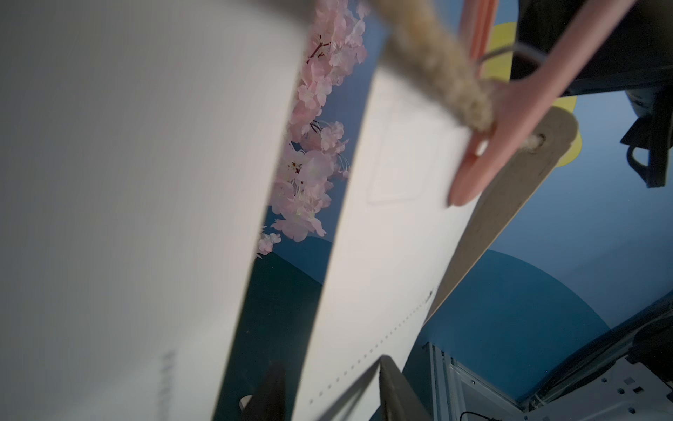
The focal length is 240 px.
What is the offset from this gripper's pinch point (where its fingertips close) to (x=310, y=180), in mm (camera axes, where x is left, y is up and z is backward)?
(23, 92, -143)

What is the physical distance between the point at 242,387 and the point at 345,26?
561mm

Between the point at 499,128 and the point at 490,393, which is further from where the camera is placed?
the point at 490,393

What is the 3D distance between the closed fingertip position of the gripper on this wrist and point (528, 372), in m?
0.820

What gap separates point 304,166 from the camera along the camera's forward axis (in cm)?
23.3

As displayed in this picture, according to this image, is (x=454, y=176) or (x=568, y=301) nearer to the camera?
(x=454, y=176)

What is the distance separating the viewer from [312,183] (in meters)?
0.241

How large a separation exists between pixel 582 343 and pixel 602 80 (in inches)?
29.49

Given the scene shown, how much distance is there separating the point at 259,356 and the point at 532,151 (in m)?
0.468

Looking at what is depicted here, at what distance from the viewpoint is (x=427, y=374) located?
0.594m

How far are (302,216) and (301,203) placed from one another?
0.015 meters

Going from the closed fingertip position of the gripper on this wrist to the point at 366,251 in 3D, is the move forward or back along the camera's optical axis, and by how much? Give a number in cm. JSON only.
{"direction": "back", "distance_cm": 4.4}

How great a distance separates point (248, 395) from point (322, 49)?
20.43 inches

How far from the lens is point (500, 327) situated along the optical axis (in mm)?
615

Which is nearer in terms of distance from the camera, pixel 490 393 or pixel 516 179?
pixel 516 179

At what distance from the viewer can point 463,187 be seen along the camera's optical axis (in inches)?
2.53

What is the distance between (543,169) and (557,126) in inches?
0.78

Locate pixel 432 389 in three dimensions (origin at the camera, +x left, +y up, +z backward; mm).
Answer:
(-238, -369, -561)

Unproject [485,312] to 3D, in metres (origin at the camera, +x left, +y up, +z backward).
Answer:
(-0.399, -0.214, -0.612)

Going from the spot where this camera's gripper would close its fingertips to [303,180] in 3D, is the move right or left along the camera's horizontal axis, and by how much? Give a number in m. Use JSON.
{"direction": "left", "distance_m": 0.030}

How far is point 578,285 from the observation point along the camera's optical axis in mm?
542

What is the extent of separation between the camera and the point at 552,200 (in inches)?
19.91

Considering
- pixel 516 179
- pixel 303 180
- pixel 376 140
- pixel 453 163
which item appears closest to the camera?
pixel 376 140

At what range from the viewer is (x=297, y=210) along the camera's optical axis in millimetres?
241

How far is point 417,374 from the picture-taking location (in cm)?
57.9

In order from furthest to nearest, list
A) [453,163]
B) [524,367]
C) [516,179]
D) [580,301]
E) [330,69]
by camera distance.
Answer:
[524,367] > [580,301] > [330,69] > [516,179] > [453,163]

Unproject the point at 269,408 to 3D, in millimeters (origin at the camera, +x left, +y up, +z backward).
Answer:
(18, -50, -68)
